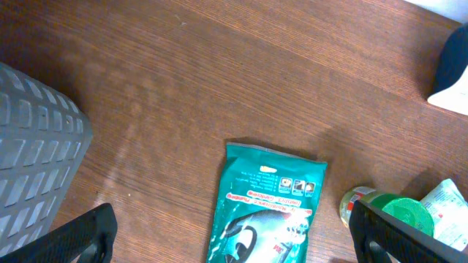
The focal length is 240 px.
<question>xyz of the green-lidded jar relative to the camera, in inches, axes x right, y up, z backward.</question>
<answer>(7.3, -3.3, -10.1)</answer>
